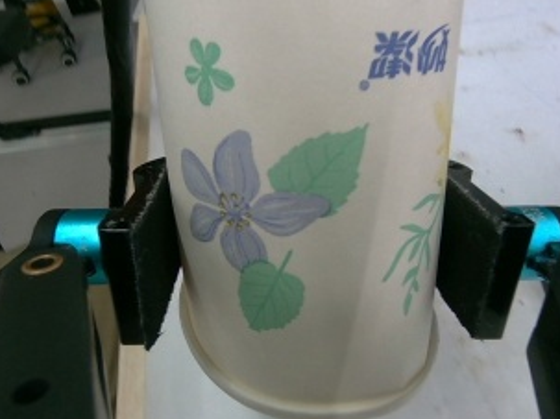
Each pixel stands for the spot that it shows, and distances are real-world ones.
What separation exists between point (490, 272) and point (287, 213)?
0.042 metres

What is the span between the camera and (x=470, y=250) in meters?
0.086

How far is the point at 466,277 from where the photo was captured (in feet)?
0.290

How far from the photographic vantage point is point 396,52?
0.065m

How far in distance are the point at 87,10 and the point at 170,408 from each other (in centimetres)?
263.7

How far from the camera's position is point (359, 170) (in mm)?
71

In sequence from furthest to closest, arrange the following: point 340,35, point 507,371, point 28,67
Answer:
point 28,67 > point 507,371 > point 340,35

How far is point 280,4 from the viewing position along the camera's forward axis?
0.061 meters

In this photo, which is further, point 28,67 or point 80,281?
point 28,67

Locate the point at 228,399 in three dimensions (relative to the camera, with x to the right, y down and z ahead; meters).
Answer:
(-0.023, 0.083, 0.174)

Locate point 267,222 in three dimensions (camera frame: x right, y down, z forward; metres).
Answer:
(-0.002, 0.002, 0.075)

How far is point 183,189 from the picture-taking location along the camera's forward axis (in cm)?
8.2

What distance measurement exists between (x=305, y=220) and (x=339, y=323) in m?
0.024

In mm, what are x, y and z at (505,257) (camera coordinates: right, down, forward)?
(43, 9, 78)

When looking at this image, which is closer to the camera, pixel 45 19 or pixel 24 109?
pixel 24 109

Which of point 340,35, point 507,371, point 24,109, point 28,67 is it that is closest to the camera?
point 340,35

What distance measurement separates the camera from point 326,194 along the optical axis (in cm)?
7.2

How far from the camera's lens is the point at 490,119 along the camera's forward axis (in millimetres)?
296

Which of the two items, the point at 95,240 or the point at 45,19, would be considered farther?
the point at 45,19

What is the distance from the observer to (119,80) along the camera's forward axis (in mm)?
305

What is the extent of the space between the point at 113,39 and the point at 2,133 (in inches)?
56.61
